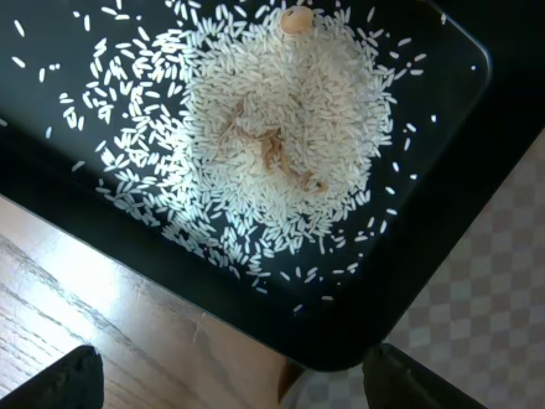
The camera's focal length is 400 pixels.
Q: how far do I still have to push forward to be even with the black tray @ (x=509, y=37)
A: 134 mm.
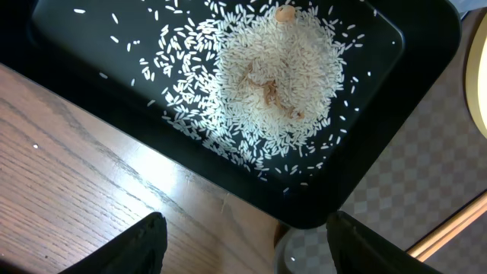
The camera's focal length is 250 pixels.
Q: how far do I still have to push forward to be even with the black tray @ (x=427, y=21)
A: 126 mm.
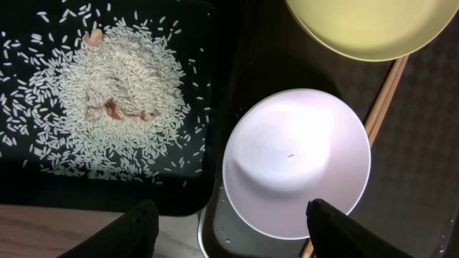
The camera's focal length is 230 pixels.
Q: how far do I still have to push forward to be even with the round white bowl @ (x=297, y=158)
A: 119 mm.
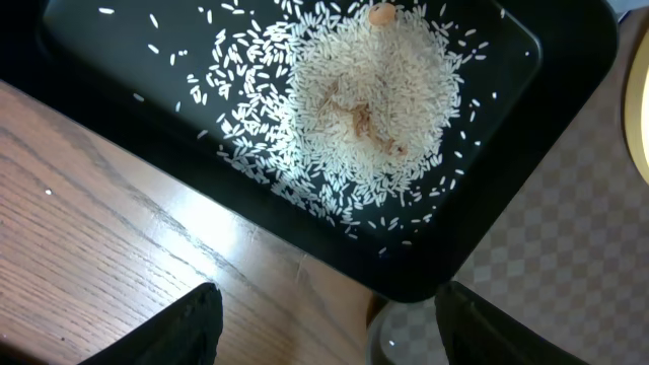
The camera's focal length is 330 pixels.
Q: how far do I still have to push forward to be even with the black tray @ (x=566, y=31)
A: 130 mm.
